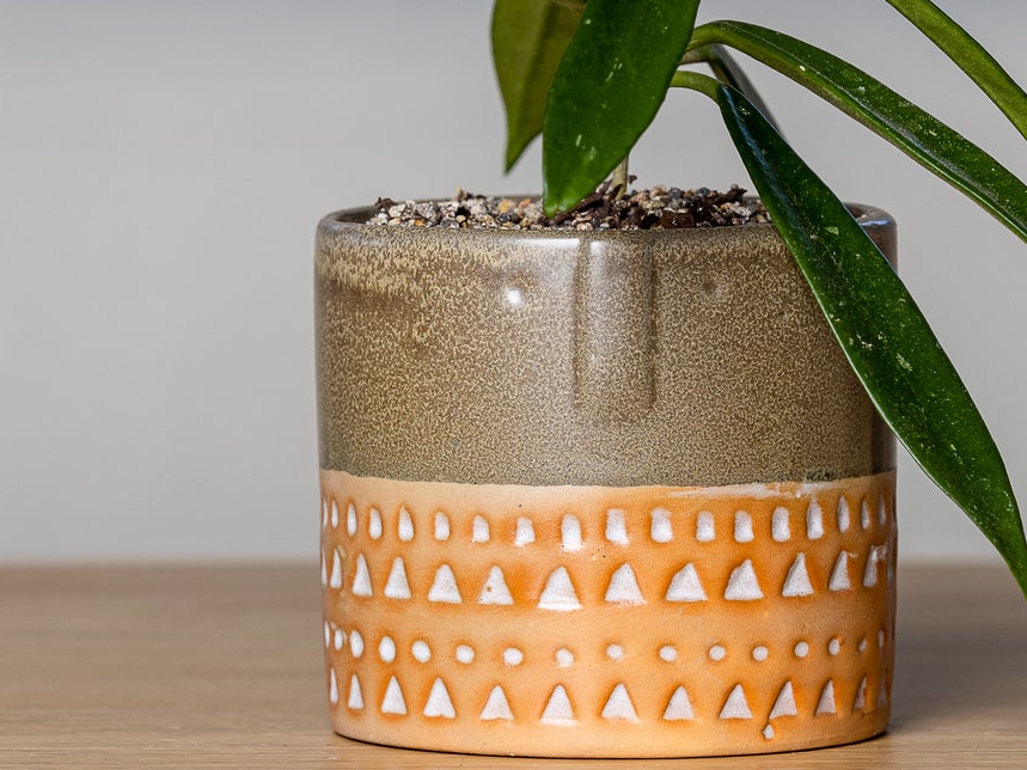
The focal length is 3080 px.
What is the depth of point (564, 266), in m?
0.634
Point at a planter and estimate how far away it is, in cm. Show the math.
Position in the image: (595, 494)
Edges: (316, 349), (891, 645)
Span in pixels = sqrt((891 - 316)^2 + (645 - 349)^2) = 647 px
True span: about 13.5 cm
Distance = focal length * true span / span in pixels = 3080 * 13.5 / 647 = 64.3 cm
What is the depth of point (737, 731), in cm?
64.1
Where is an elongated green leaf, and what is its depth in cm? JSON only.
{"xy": [884, 338], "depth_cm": 62.1}
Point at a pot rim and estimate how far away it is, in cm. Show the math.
Position in the image: (575, 237)
Edges: (316, 231), (897, 221)
Span in pixels = sqrt((897 - 316)^2 + (231 - 221)^2) = 581 px
True span: about 12.1 cm
Distance = focal length * true span / span in pixels = 3080 * 12.1 / 581 = 64.1 cm
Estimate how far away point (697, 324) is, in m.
0.636
